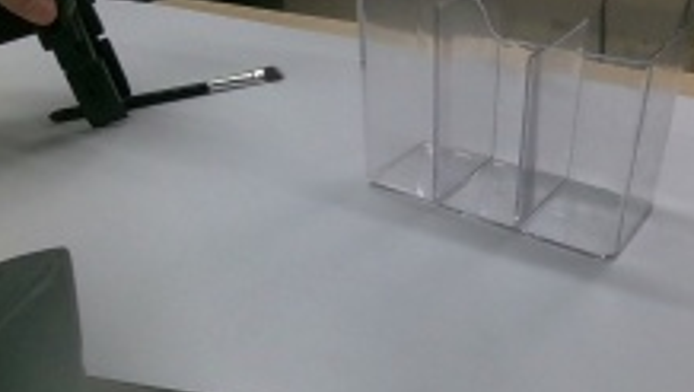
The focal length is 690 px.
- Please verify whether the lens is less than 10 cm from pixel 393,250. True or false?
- False.
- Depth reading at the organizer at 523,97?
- Roughly 27.2 cm.
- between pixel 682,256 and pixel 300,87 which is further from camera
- Pixel 300,87.
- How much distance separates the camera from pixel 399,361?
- Roughly 24.0 cm.
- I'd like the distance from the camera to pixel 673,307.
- Roughly 25.6 cm.
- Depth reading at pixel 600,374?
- Roughly 22.8 cm.
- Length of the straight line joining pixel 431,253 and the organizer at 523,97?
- Roughly 7.5 cm.
